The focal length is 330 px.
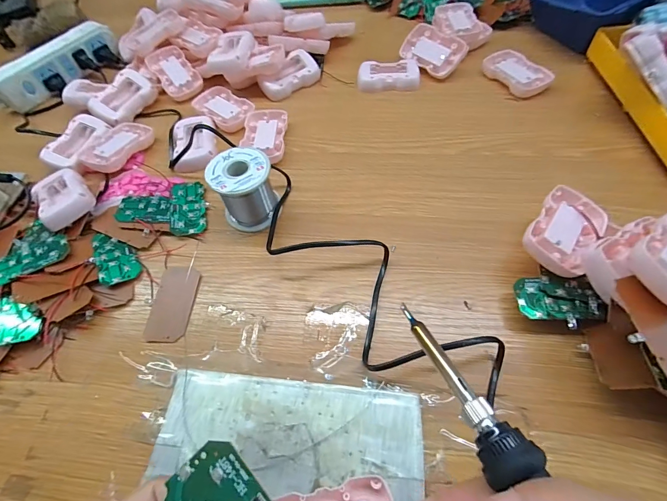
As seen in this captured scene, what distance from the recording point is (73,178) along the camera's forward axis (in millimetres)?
389

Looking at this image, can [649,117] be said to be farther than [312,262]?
Yes

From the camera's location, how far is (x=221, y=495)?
0.151 meters

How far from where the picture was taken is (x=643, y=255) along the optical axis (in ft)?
0.710

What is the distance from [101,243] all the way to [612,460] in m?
0.486

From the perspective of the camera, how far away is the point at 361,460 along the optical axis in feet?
0.786

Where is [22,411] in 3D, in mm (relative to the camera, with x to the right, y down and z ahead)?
(-264, 136, 282)

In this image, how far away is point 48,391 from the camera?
287 mm

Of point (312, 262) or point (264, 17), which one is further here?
point (264, 17)

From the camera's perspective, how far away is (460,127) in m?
0.418

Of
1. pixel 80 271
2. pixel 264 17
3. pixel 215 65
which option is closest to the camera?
pixel 80 271

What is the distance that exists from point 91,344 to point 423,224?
34.2cm

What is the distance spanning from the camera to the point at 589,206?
1.015 ft

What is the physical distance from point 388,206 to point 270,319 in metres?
0.174

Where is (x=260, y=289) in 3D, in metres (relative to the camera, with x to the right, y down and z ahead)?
(-0.071, 0.038, 0.324)

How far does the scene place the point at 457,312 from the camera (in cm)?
29.9

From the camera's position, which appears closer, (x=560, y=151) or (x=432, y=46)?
(x=560, y=151)

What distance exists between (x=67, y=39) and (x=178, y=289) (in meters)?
0.496

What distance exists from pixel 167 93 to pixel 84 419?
434mm

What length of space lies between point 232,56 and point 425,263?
37.2 cm

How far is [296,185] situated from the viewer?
39.1 cm

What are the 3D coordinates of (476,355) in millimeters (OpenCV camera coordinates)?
(120, 88, 280)

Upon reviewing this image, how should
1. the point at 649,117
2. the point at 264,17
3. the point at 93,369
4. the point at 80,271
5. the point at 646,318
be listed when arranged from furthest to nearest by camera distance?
the point at 264,17
the point at 649,117
the point at 80,271
the point at 93,369
the point at 646,318
